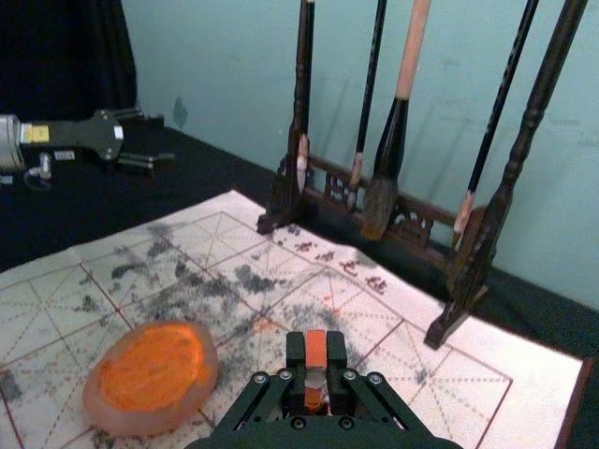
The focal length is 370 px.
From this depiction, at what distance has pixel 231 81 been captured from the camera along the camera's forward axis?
69.0 centimetres

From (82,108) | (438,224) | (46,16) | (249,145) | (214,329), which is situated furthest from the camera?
(82,108)

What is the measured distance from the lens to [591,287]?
38.1cm

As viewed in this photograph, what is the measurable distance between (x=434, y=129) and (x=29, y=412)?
0.480 m

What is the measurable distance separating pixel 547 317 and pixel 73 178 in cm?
68.6

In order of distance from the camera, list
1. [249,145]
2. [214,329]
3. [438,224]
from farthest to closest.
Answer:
[249,145], [438,224], [214,329]

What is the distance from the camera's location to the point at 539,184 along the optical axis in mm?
387

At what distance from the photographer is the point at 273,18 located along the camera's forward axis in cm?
56.7

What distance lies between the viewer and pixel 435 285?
0.410m

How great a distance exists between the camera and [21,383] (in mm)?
282

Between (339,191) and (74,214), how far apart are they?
365 mm

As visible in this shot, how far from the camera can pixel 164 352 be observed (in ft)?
0.983

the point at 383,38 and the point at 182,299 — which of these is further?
the point at 383,38

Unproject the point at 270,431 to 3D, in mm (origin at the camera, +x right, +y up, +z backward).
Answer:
(-7, -55, -96)

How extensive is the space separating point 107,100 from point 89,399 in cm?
84.9

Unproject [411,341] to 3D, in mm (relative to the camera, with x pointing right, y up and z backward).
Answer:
(105, -108, -337)

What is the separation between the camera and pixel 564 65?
34.5cm

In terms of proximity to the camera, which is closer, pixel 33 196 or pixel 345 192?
pixel 345 192

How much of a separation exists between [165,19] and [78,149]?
53.1cm

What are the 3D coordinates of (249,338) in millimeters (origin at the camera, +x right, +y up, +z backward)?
(-43, -104, -335)

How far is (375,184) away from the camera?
353 mm

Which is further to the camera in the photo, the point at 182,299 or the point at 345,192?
the point at 345,192

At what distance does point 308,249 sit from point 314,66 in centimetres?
27.9
